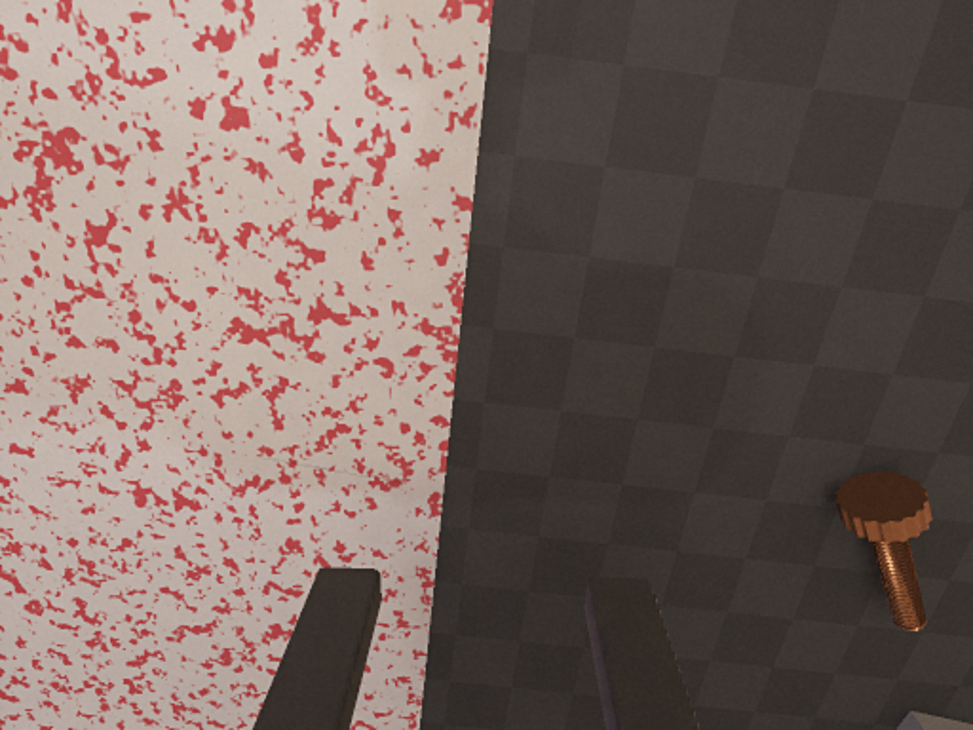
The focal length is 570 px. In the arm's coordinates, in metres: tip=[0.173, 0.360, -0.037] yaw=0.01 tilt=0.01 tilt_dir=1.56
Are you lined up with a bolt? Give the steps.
Bolt: pixel (890, 519)
Going straight down, the gripper lands at: (488, 453)
Error right in the image ~ 0.095 m
Error up in the image ~ -0.004 m
Image right, in the arm's axes = (cos(yaw), sin(yaw)) = (cos(0.01), sin(0.01)) = (1.000, 0.010)
Image up, in the arm's axes = (-sin(yaw), cos(yaw)) = (-0.010, 1.000)
Move = error right * image right + error up * image up = 0.095 * (1.000, 0.010) + (-0.004) * (-0.010, 1.000) = (0.095, -0.003) m
Target = tip + move = (0.173, 0.360) + (0.095, -0.003) = (0.268, 0.357) m
Length of the move = sqrt(0.095**2 + (-0.003)**2) = 0.095 m
Lined up (within 0.02 m)? 0.095 >= 0.02, so no
